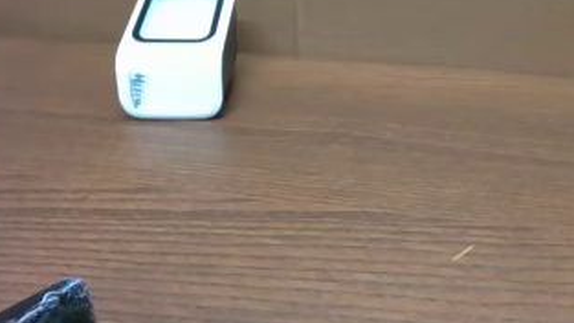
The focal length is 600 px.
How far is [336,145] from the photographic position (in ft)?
1.62

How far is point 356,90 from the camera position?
57.7cm

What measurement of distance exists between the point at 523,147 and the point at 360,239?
0.18 meters

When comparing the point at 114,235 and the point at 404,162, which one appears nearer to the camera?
the point at 114,235

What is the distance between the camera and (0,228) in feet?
1.41

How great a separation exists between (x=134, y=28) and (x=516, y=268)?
37.8cm

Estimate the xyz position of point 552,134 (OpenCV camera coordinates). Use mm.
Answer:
(230, -22, 488)

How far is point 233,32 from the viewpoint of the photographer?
576 mm

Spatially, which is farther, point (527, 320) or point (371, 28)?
point (371, 28)

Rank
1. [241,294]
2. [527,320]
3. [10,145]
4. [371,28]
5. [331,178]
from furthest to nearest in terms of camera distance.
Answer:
[371,28] → [10,145] → [331,178] → [241,294] → [527,320]

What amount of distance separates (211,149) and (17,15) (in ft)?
1.28

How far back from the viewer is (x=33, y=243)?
413 millimetres

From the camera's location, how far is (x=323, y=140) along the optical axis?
0.50 meters

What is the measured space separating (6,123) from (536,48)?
1.655ft

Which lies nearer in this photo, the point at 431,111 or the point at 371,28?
the point at 431,111

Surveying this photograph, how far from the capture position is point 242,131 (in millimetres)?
521

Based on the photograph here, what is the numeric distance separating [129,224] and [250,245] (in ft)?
0.28

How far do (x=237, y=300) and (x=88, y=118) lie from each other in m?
0.27

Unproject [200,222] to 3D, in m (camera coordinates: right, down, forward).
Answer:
(-0.055, 0.040, 0.419)

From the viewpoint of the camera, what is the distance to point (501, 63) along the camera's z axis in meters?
0.60

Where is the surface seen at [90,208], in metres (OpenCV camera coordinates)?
(-0.132, 0.030, 0.442)

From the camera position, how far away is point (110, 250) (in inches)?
15.82

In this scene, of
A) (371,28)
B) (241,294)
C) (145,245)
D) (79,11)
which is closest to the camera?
(241,294)
